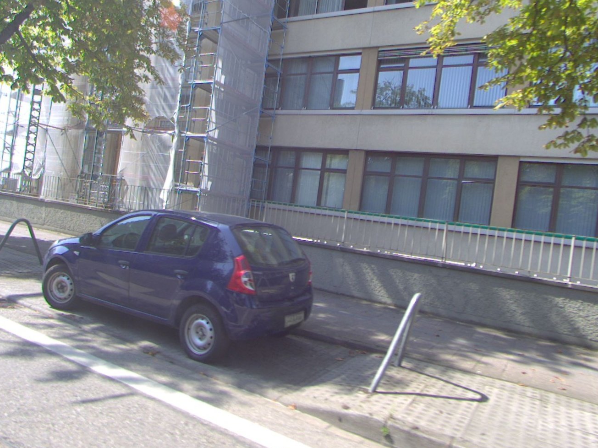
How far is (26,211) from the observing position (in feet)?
48.8

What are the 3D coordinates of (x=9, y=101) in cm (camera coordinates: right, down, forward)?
(-1537, -624, 2369)

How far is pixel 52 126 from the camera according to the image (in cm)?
2088

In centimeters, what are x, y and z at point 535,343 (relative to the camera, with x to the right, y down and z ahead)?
(364, 178, 705)

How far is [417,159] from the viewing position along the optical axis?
18.2 meters

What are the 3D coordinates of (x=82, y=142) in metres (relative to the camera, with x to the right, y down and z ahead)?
(-11.13, -4.04, 23.03)

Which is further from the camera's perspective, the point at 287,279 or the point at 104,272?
the point at 104,272

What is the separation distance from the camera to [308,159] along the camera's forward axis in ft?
68.0

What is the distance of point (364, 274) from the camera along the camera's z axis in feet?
29.3

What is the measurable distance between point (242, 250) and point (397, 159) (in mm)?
14759

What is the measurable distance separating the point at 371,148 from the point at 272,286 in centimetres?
1456

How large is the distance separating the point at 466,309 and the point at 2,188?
1581 centimetres

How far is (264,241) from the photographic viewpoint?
5.72 meters

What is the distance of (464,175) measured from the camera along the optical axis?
56.6 ft

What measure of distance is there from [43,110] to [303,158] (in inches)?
525

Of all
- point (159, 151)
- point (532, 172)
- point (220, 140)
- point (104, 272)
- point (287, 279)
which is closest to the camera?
point (287, 279)

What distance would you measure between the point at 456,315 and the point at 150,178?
46.2ft

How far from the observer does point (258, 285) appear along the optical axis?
4.76 meters

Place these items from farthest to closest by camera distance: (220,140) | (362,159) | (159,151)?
1. (159,151)
2. (362,159)
3. (220,140)

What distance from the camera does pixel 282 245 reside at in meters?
5.48

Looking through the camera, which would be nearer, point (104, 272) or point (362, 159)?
point (104, 272)

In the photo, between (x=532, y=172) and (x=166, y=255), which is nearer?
(x=166, y=255)

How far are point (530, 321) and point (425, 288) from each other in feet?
5.78
